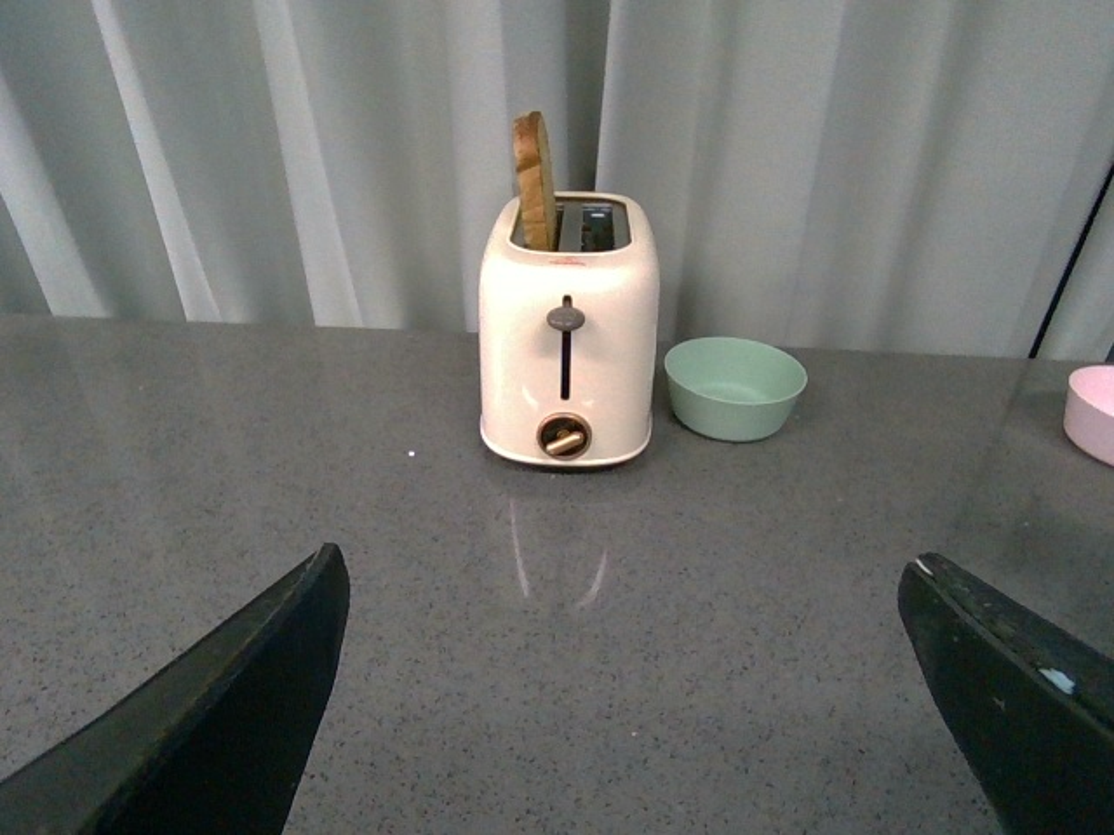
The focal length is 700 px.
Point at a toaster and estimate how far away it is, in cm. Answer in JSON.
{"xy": [570, 312], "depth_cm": 44.4}
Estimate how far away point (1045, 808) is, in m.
0.075
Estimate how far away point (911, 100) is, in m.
0.610
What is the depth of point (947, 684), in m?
0.089
